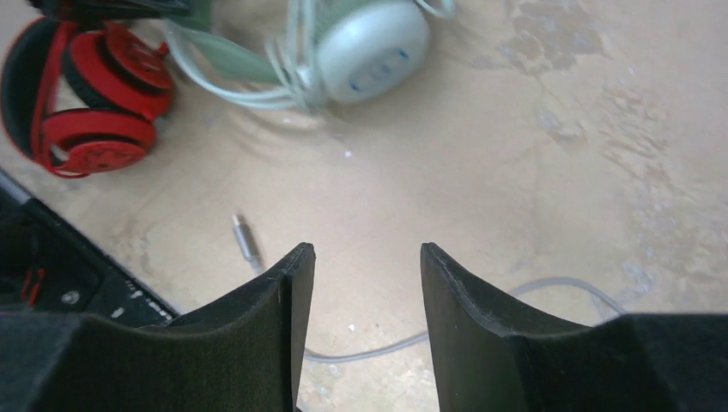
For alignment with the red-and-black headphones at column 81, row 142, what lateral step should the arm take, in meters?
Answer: 0.249 left
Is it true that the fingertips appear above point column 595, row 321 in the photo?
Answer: yes
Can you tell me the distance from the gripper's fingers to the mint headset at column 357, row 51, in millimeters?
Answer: 180
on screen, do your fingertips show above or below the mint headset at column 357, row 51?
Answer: below
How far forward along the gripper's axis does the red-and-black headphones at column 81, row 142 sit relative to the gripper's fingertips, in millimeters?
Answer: 166
